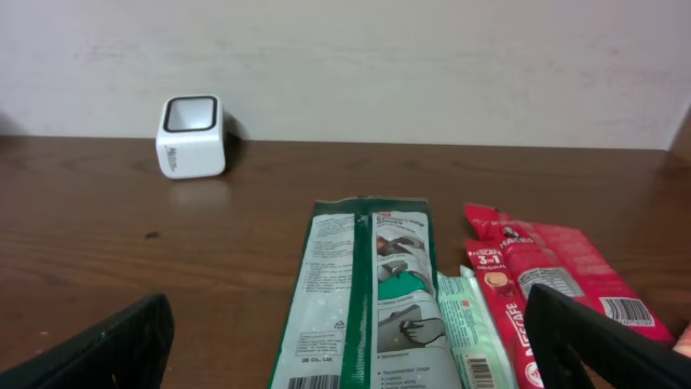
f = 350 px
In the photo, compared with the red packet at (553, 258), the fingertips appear lower.
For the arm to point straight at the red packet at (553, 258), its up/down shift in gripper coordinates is 11.2 cm down.
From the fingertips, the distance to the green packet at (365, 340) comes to 17.4 cm.
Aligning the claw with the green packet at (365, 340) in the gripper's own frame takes 1.6 cm to the right and 13.1 cm down.
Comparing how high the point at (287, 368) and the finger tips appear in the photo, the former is lower.
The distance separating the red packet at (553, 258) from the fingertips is 29.0 cm.
